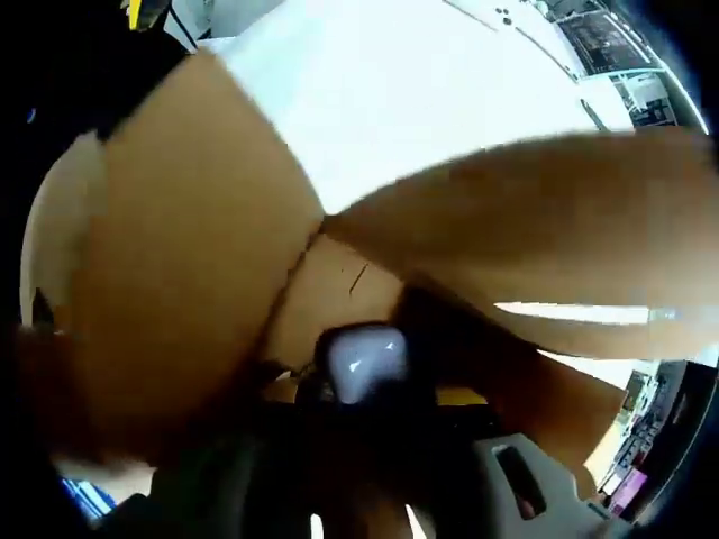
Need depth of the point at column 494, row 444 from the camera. 5.1 centimeters.
